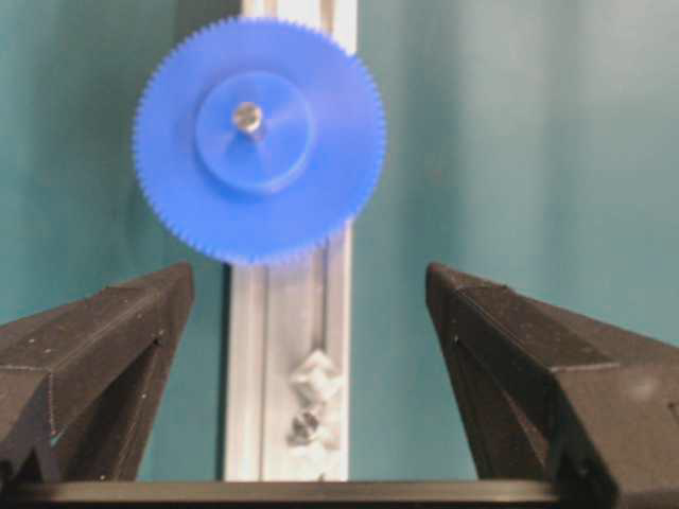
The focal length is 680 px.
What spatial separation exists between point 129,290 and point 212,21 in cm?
29.0

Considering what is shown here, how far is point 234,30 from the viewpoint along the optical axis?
0.32 m

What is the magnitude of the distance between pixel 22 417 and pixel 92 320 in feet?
0.10

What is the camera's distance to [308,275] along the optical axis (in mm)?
342

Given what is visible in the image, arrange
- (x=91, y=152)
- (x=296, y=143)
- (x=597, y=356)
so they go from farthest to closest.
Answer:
(x=91, y=152)
(x=296, y=143)
(x=597, y=356)

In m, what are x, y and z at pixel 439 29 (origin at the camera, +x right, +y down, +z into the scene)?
(0.064, -0.125, 0.382)

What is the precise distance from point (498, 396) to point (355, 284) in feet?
0.74

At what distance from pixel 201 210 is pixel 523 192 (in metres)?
0.17

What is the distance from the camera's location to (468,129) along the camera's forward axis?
14.66 inches

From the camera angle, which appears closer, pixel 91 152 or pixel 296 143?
pixel 296 143

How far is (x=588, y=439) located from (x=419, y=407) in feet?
0.86

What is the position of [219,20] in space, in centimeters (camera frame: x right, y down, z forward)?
(-6.2, -13.3, 38.9)

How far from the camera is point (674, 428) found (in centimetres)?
8.9

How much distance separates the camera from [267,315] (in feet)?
1.12

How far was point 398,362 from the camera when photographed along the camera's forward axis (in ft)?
1.14

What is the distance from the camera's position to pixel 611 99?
0.37 metres

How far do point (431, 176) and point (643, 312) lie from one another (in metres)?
0.13

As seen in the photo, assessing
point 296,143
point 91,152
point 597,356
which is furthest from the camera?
point 91,152

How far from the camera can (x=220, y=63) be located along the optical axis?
0.32 metres

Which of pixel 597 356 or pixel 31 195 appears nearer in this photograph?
pixel 597 356

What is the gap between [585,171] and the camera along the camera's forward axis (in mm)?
363

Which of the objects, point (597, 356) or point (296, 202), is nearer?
point (597, 356)

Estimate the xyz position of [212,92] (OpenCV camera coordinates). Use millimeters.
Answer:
(-53, -73, 311)
